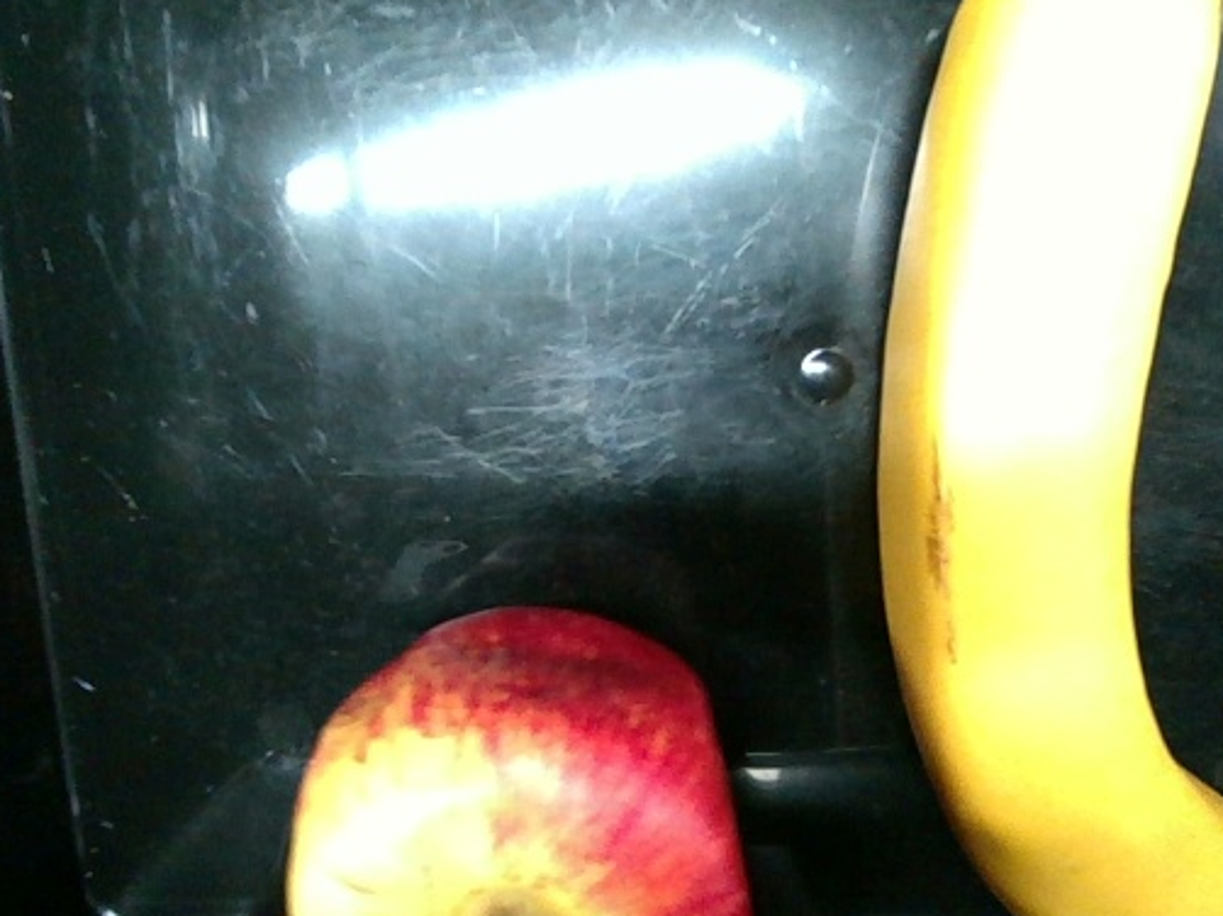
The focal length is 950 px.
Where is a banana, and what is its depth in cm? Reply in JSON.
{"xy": [1034, 473], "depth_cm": 13.2}
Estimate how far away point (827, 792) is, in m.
0.184
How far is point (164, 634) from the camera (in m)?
0.182
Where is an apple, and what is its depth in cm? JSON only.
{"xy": [522, 861], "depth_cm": 11.8}
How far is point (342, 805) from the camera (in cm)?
12.2
